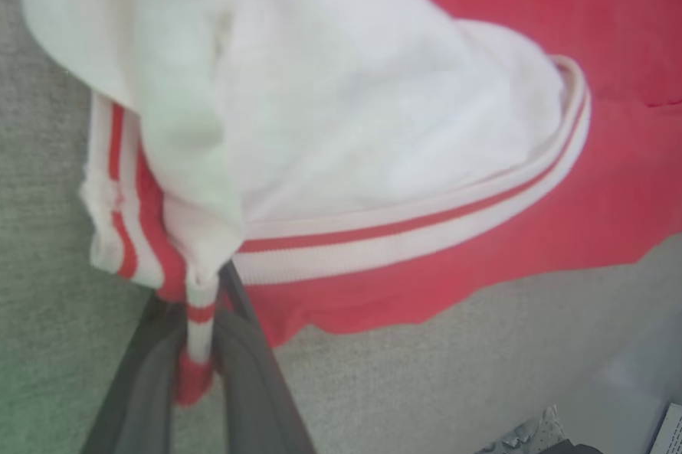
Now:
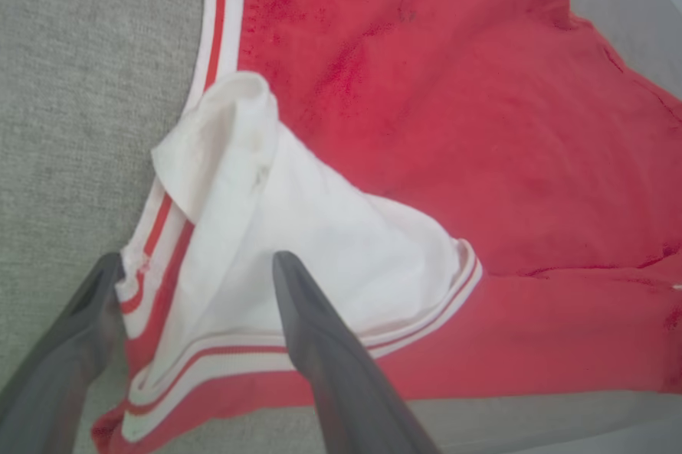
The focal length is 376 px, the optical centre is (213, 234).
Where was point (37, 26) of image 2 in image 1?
out of view
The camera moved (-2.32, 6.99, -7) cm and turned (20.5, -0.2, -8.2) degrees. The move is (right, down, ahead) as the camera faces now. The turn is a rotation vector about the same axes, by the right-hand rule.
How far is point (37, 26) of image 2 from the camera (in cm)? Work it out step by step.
Match in image 1: out of view, so can't triangulate
Depth by eye ~ 11.8 cm
